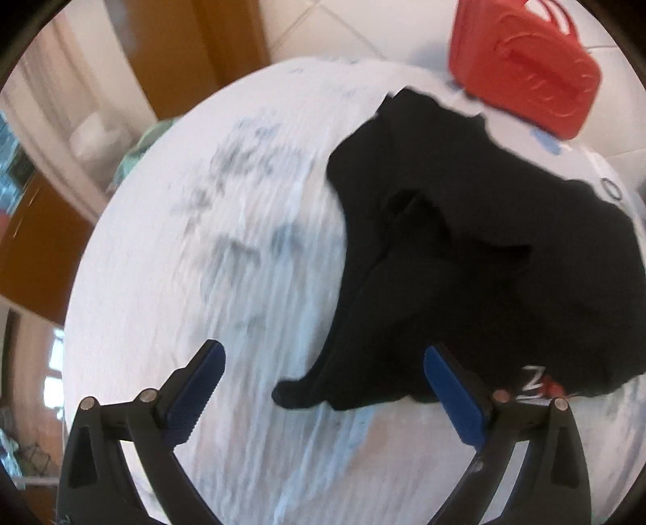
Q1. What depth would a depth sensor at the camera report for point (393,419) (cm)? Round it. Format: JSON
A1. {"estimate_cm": 14}

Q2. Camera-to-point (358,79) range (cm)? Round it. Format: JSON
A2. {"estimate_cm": 32}

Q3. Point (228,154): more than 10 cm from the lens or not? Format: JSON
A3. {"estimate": true}

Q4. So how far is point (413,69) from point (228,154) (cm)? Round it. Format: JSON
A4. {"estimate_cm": 41}

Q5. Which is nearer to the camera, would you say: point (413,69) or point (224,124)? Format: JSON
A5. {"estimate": "point (224,124)"}

